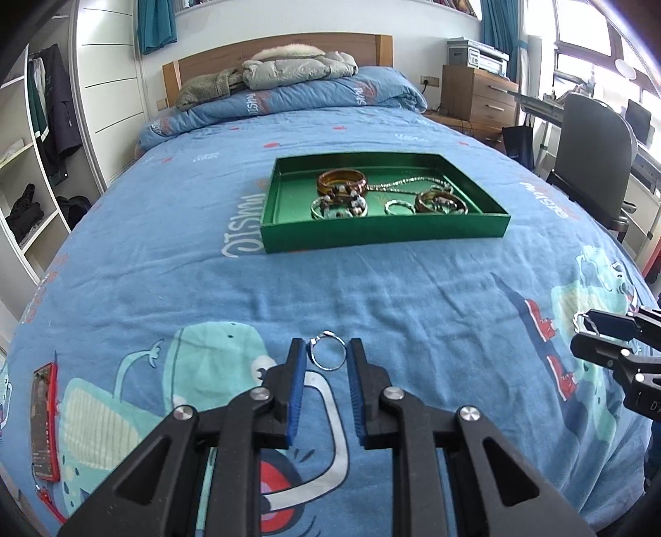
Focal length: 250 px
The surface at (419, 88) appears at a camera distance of 1.443 m.
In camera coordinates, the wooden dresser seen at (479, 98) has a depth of 1.173 m.
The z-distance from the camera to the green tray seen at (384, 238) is 0.261 m.
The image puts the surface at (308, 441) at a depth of 0.145 m.
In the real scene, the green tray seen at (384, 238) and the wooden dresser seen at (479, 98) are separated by 1.792 m, point to point.
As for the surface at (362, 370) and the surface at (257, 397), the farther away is the surface at (362, 370).
